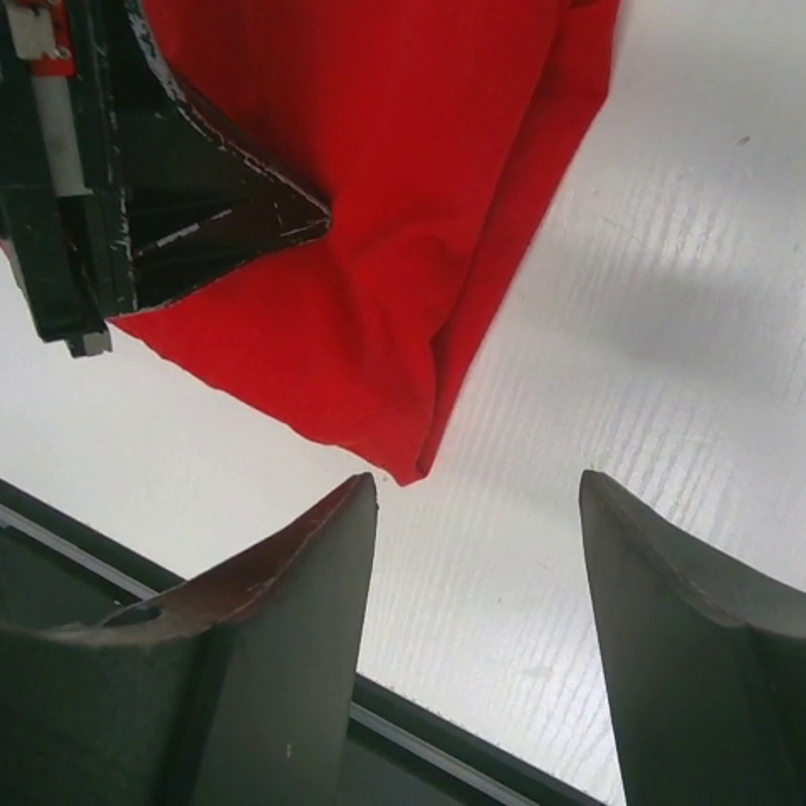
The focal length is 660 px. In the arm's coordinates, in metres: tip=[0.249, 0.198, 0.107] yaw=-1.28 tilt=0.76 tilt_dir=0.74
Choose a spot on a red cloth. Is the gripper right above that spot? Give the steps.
Red cloth: at (437, 116)
Spot straight below the gripper: (580, 408)
Offset right in the picture ≈ -0.047 m
Offset up in the picture ≈ 0.098 m
Picture right, in the arm's axes = (cos(yaw), sin(yaw)) = (cos(-1.28), sin(-1.28)) = (0.287, -0.958)
Picture up, in the arm's axes = (-sin(yaw), cos(yaw)) = (0.958, 0.287)
Move = offset right * picture right + offset up * picture up = -0.047 * (0.287, -0.958) + 0.098 * (0.958, 0.287) = (0.080, 0.073) m
Target = tip + move = (0.249, 0.198) + (0.080, 0.073) = (0.329, 0.271) m
Distance to move = sqrt(0.080^2 + 0.073^2) = 0.108 m
Lined up (within 0.02 m)? 0.108 >= 0.02, so no
